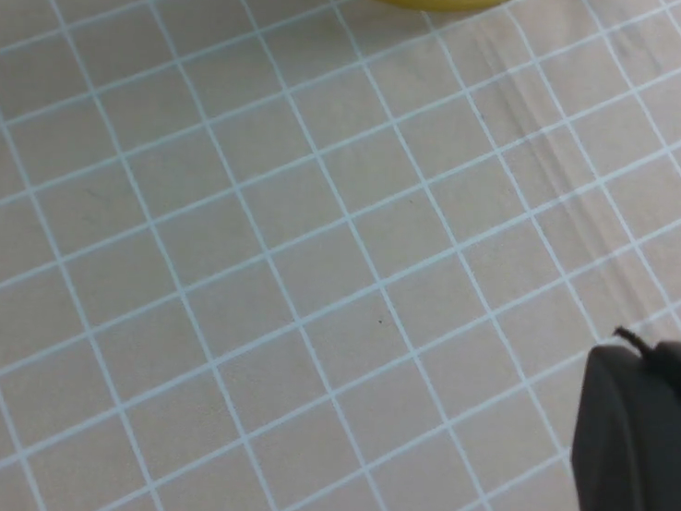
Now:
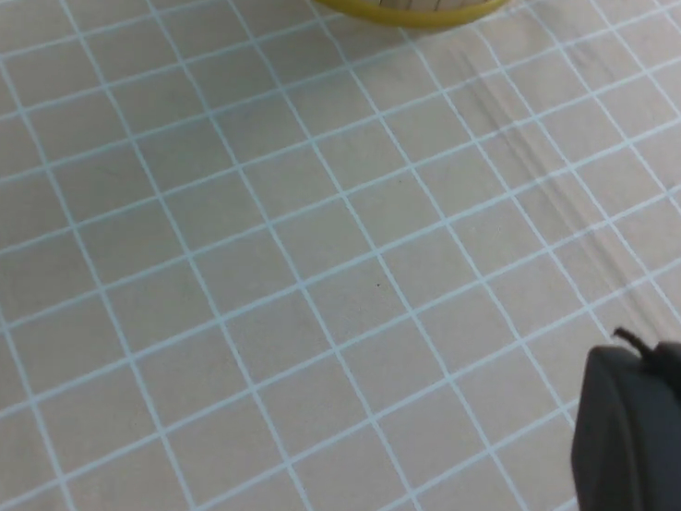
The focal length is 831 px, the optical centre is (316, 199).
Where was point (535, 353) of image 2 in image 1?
[539, 394]
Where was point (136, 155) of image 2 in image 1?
[126, 175]
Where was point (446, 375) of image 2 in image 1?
[444, 421]
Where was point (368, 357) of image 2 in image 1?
[366, 403]
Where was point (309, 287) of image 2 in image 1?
[307, 326]
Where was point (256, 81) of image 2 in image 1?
[259, 82]
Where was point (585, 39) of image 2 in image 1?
[633, 22]
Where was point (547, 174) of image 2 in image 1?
[573, 190]
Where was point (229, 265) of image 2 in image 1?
[224, 302]
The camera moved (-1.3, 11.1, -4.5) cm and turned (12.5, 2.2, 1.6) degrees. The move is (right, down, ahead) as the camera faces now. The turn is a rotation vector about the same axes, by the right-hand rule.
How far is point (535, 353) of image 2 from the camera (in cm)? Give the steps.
Same point in image 1: (539, 394)
Lens distortion: small
With the camera's turn undone = (539, 394) rotated by (-12.5, -2.2, -1.6) degrees = (530, 589)
Shift in y = 589 − 353 = 236 px
Pixels from centre = 589 − 199 = 390 px
Depth = (focal length × move down − pixels from centre × move ahead) ÷ shift = (831 × 11.1 − 390 × (-4.5)) ÷ 236 = (9224.1 − (-1755)) ÷ 236 = 10979.1 ÷ 236 = 46.5 cm
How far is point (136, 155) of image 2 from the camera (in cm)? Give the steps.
Same point in image 1: (126, 175)
Lens distortion: small
With the camera's turn undone = (126, 175) rotated by (-12.5, -2.2, -1.6) degrees = (90, 365)
Shift in y = 365 − 155 = 210 px
Pixels from centre = 365 − 199 = 166 px
Depth = (focal length × move down − pixels from centre × move ahead) ÷ shift = (831 × 11.1 − 166 × (-4.5)) ÷ 210 = (9224.1 − (-747)) ÷ 210 = 9971.1 ÷ 210 = 47.5 cm
